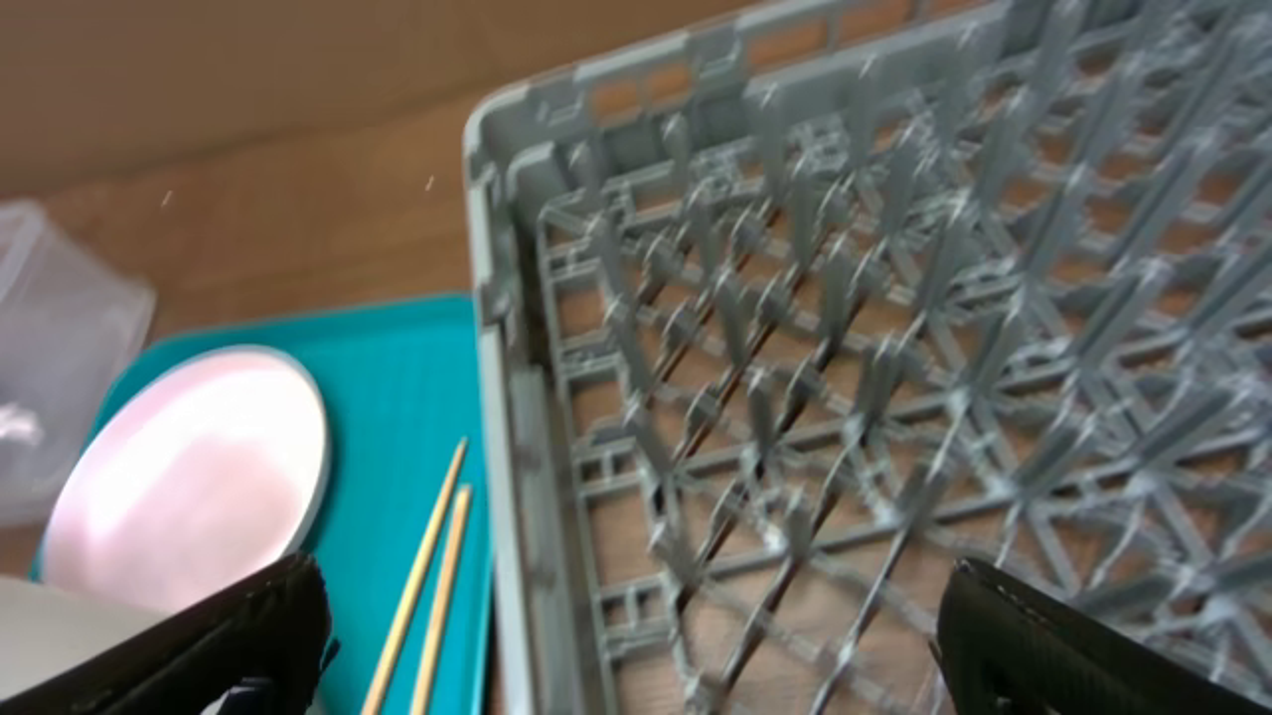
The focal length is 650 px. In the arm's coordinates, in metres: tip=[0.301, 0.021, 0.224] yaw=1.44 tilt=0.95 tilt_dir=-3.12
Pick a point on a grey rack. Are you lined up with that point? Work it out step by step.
Grey rack: at (871, 267)
Spot straight below the gripper: (734, 672)
Error right in the image ≈ 0.087 m
Error up in the image ≈ 0.194 m
Image right, in the arm's axes = (cos(yaw), sin(yaw)) = (cos(1.44), sin(1.44)) = (0.130, 0.991)
Image up, in the arm's axes = (-sin(yaw), cos(yaw)) = (-0.991, 0.130)
Move = error right × image right + error up × image up = 0.087 × (0.130, 0.991) + 0.194 × (-0.991, 0.130) = (-0.181, 0.111) m
New position = tip + move = (0.301, 0.021) + (-0.181, 0.111) = (0.120, 0.132) m
Length of the move = √((-0.181)² + 0.111²) = 0.212 m
Lined up (within 0.02 m)? 0.212 ≥ 0.02, so no
